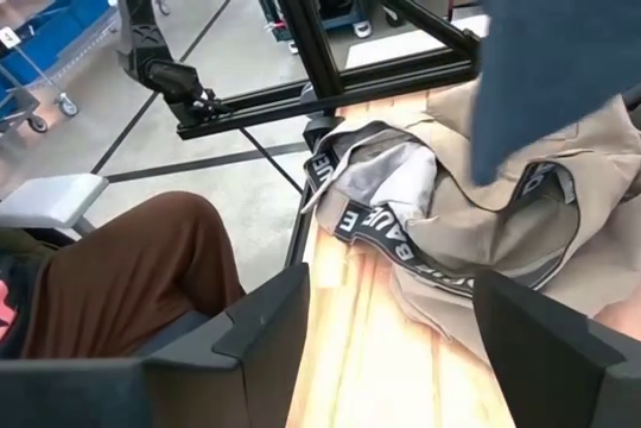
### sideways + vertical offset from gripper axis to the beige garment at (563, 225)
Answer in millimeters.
Aligning the claw with the beige garment at (563, 225) in the gripper's own frame takes 141 millimeters right and 50 millimeters down.

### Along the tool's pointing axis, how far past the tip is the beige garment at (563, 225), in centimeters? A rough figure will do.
The forward offset of the beige garment at (563, 225) from the gripper's fingertips along the gripper's axis is 17 centimeters.

